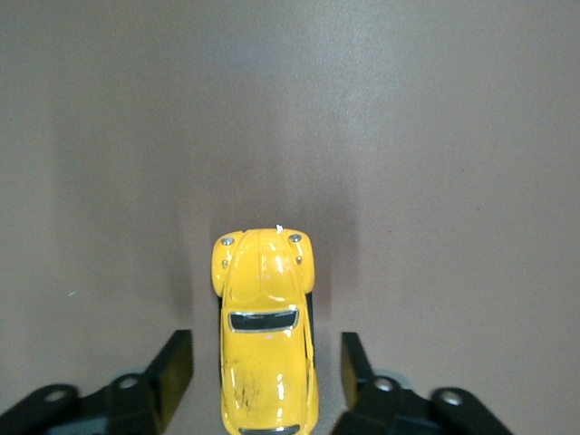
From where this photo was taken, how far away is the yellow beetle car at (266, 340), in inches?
5.6 in or so.
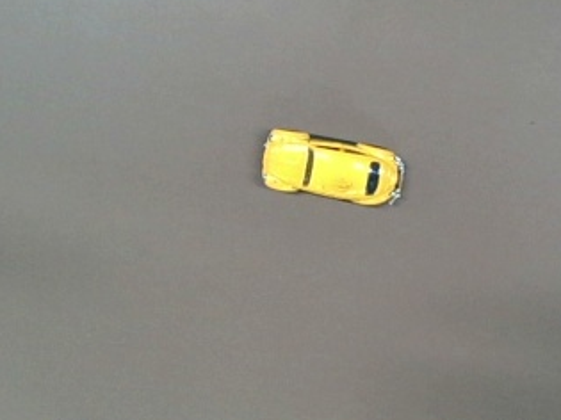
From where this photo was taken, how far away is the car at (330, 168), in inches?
20.2 in or so.
